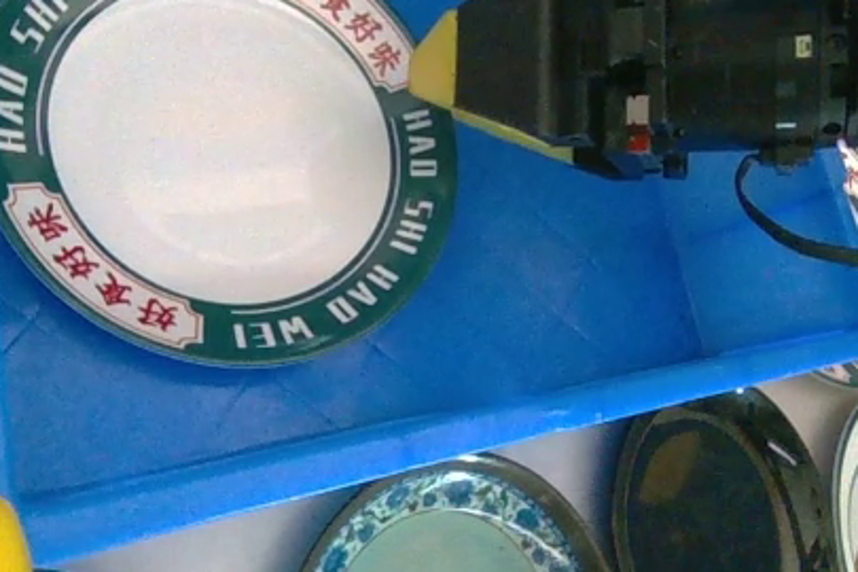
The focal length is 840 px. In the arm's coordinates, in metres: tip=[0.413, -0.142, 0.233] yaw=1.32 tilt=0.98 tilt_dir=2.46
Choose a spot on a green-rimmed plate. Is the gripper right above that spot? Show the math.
Green-rimmed plate: pixel (204, 132)
Going straight down, the gripper lands at: (95, 570)
Offset right in the image ~ 0.015 m
Offset up in the image ~ 0.148 m
Image right, in the arm's axes = (cos(yaw), sin(yaw)) = (cos(1.32), sin(1.32)) = (0.248, 0.969)
Image up, in the arm's axes = (-sin(yaw), cos(yaw)) = (-0.969, 0.248)
Move = offset right * image right + offset up * image up = 0.015 * (0.248, 0.969) + 0.148 * (-0.969, 0.248) = (-0.140, 0.051) m
Target = tip + move = (0.413, -0.142) + (-0.140, 0.051) = (0.273, -0.091) m
Distance to move = sqrt((-0.140)**2 + 0.051**2) = 0.149 m
Lined up (within 0.02 m)? 0.149 >= 0.02, so no
